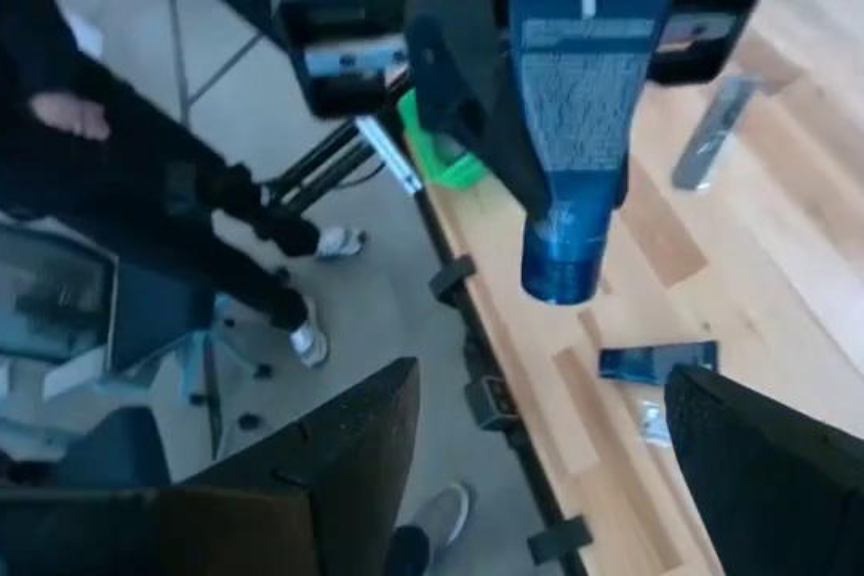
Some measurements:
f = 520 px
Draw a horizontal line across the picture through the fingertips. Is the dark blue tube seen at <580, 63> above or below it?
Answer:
above
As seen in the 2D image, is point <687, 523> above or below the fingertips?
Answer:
below
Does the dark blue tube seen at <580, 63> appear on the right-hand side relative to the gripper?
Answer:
yep
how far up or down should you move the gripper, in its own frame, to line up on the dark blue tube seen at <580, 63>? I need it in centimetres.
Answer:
6.4cm up
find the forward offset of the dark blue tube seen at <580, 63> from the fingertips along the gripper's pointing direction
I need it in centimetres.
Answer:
6.7cm
